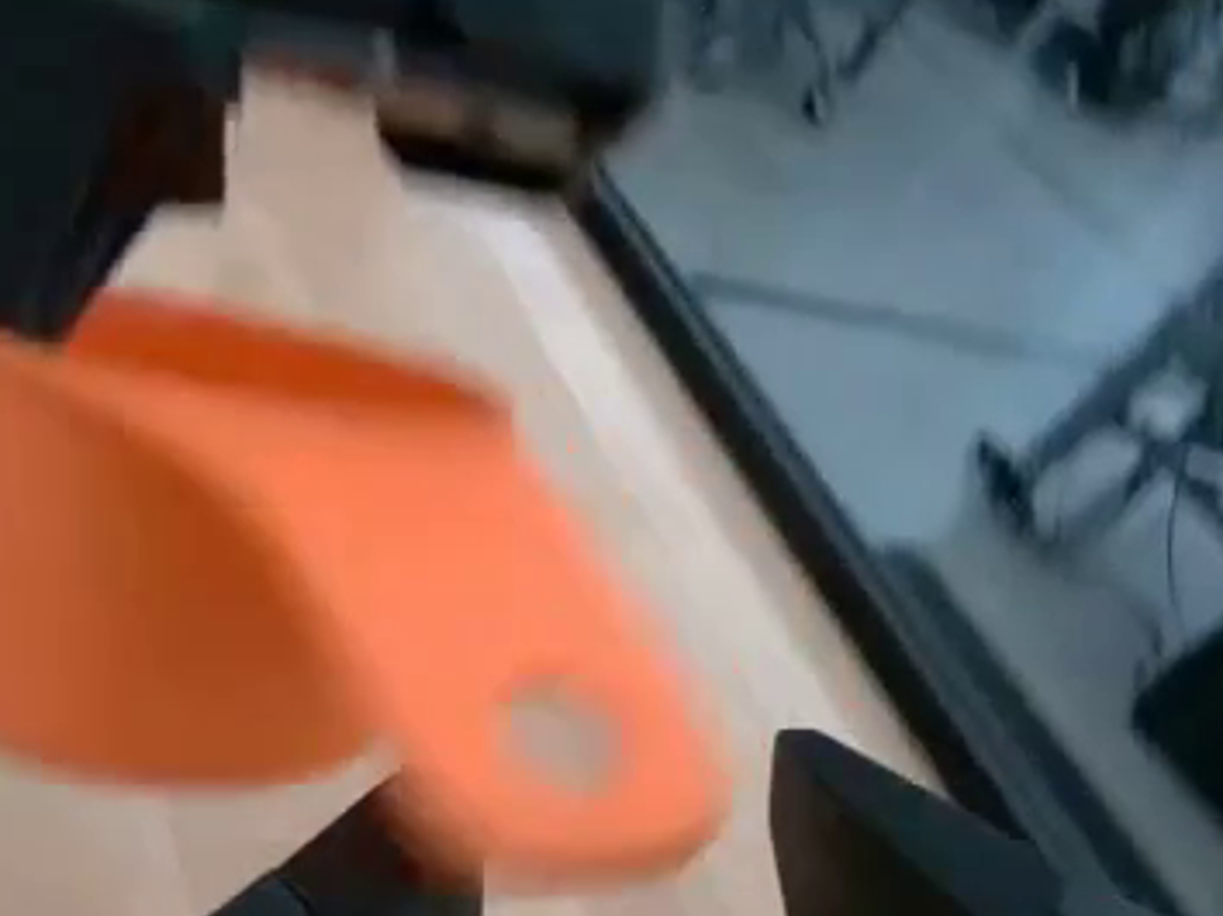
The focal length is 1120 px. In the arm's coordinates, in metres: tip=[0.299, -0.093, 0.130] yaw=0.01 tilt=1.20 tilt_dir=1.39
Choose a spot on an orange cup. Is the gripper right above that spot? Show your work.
Orange cup: pixel (222, 554)
Where the gripper would land: (625, 775)
Offset right in the picture ≈ -0.042 m
Offset up in the picture ≈ 0.021 m
Picture right, in the arm's axes = (cos(yaw), sin(yaw)) = (cos(0.01), sin(0.01)) = (1.000, 0.010)
Picture up, in the arm's axes = (-sin(yaw), cos(yaw)) = (-0.010, 1.000)
Move = offset right × picture right + offset up × picture up = -0.042 × (1.000, 0.010) + 0.021 × (-0.010, 1.000) = (-0.042, 0.021) m
New position = tip + move = (0.299, -0.093) + (-0.042, 0.021) = (0.257, -0.072) m
Length of the move = √((-0.042)² + 0.021²) = 0.047 m
Lined up (within 0.02 m)? 0.047 ≥ 0.02, so no
